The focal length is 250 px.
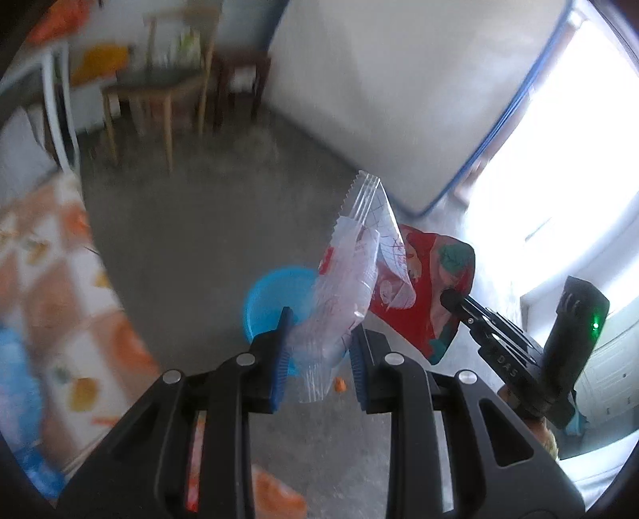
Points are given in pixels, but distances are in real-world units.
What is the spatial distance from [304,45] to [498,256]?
1.859m

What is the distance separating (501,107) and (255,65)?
120.7 cm

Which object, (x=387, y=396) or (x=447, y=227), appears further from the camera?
(x=447, y=227)

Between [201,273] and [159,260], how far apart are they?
0.161 m

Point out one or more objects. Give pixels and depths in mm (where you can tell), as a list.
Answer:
- round bin (266,303): 554 mm
- red snack bag (429,287): 200 mm
- crumpled clear plastic wrapper (351,280)
- tiled table (48,280)
- grey concrete floor (192,239): 764 mm

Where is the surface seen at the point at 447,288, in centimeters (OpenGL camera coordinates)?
(11.1, -3.0, -19.2)

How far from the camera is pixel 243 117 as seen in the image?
1311 mm

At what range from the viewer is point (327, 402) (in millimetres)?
610

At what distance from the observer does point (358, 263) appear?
0.115 metres

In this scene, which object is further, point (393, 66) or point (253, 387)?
point (393, 66)

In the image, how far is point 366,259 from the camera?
117 mm

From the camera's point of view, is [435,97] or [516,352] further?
[435,97]

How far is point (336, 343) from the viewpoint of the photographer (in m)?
0.108

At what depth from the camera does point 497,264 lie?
1.309 m

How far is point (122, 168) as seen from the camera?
81.9 cm

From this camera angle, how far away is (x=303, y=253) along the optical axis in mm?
881

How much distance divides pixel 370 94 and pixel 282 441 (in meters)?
1.453

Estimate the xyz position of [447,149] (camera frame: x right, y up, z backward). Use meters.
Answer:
(0.590, 0.488, -0.957)
